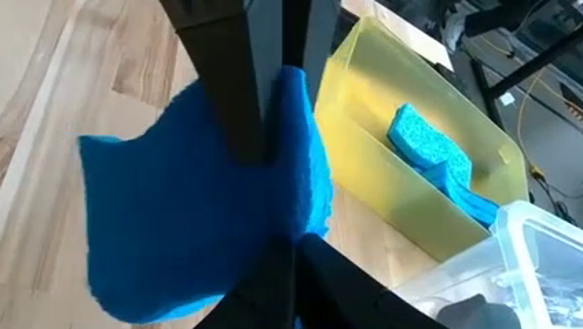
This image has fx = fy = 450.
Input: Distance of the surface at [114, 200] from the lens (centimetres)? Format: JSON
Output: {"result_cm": 13.5}
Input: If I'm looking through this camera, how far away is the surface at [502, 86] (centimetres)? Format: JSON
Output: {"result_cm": 321.4}
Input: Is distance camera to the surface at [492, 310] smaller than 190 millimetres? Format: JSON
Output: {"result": false}
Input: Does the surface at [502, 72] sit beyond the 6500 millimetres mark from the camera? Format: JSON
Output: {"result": false}
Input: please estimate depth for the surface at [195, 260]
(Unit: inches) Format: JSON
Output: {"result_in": 4.9}
